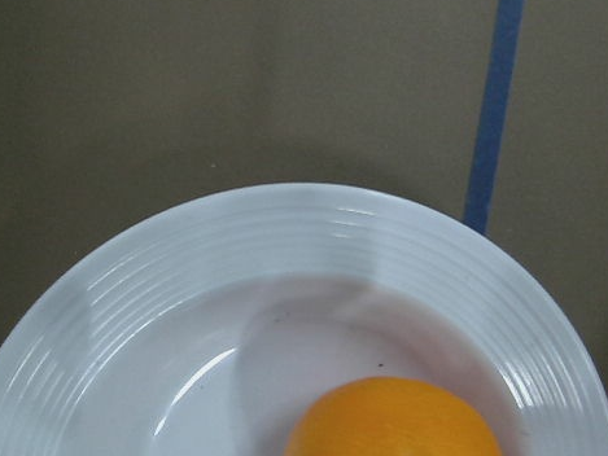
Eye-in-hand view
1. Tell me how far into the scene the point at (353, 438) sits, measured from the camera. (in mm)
Around 172 millimeters
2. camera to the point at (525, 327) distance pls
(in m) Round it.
Around 0.20 meters
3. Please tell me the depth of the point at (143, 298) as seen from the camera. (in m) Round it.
Around 0.19 meters
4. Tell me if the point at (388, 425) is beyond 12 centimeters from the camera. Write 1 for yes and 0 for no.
1
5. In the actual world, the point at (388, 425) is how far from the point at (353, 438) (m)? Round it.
Around 0.01 meters
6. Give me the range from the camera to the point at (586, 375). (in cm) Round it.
Around 21 centimeters
